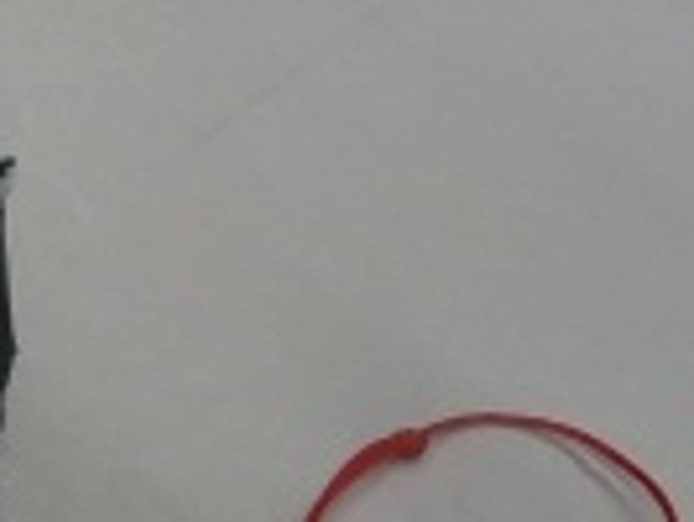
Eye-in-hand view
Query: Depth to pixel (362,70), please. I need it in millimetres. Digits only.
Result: 243
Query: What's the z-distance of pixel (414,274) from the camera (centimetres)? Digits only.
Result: 20.5
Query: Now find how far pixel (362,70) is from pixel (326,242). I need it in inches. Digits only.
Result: 2.1
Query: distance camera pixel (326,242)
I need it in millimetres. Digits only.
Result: 206
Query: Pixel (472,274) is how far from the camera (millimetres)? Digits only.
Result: 208
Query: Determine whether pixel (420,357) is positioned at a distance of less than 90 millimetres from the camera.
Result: no
